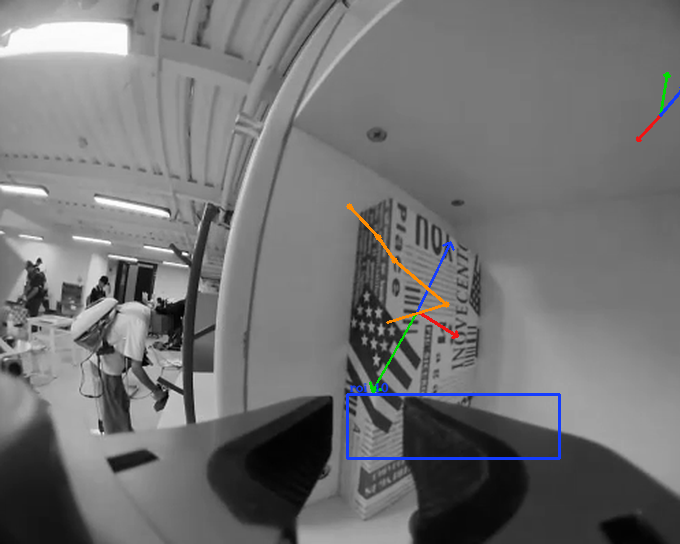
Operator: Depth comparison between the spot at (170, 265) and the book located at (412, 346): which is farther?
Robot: the spot at (170, 265)
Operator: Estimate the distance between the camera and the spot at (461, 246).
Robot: 0.193 m
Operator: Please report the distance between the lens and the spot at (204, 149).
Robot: 1.913 m
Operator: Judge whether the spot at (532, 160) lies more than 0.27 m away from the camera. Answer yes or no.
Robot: no
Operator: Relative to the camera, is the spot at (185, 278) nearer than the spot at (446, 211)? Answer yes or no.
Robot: no
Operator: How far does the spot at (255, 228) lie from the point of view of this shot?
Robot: 0.119 m
